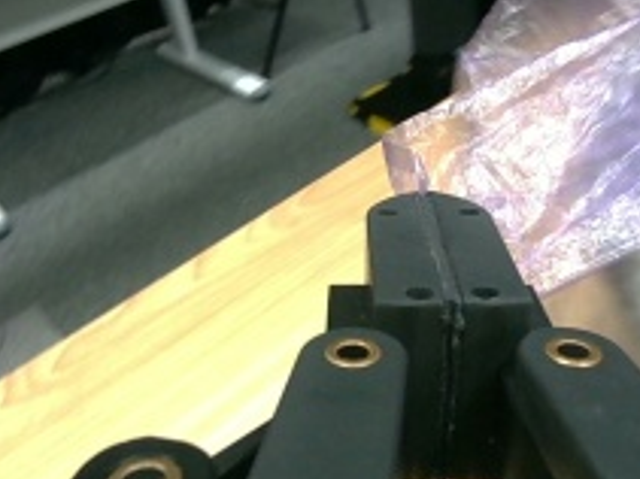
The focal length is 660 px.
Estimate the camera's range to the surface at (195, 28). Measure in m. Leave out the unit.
2.320
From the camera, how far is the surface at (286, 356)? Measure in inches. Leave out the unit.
14.0
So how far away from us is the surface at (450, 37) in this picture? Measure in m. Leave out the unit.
1.585
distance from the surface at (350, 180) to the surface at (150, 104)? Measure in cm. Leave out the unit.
161.1
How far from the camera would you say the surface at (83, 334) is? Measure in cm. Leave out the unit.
38.7
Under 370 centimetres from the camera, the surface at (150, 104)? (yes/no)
Yes.
